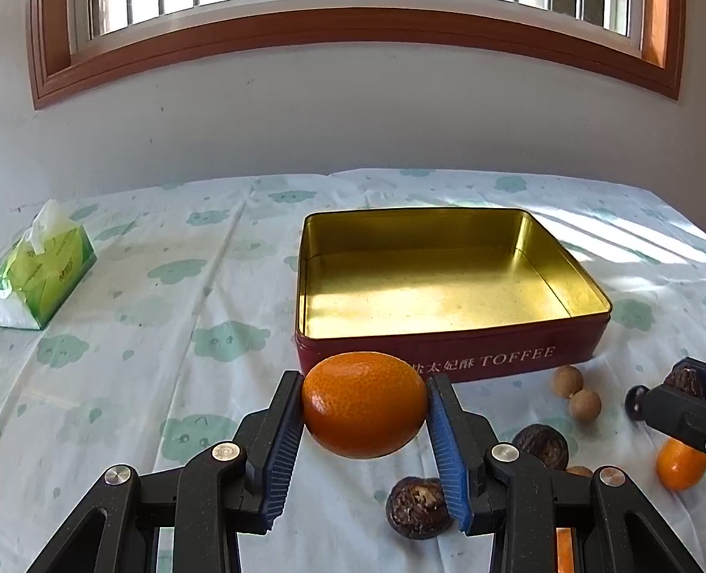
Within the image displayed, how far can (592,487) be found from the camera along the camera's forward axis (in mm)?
63

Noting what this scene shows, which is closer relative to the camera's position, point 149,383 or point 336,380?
point 336,380

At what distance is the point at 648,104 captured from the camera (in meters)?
0.580

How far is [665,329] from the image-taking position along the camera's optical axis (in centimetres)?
27.3

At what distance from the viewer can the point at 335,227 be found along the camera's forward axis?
364mm

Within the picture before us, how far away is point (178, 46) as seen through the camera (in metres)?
0.536

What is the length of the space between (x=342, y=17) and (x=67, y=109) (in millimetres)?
636

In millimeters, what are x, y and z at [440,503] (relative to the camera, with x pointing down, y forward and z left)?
(108, 158, -43)

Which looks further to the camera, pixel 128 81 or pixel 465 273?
pixel 128 81

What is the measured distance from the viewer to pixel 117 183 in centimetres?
69.8

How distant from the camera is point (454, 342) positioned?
0.733 feet

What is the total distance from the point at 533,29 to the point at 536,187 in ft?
1.074

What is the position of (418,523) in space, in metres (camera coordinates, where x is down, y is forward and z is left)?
(0.117, 0.154, -0.031)

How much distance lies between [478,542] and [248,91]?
0.728 meters

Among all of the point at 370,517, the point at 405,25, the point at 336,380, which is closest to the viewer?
the point at 336,380

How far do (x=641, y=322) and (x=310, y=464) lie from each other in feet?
1.072

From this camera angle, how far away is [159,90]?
0.591 m

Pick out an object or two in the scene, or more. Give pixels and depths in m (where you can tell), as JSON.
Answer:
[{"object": "red toffee tin", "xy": [453, 356], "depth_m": 0.231}, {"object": "green tissue box", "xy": [43, 275]}]
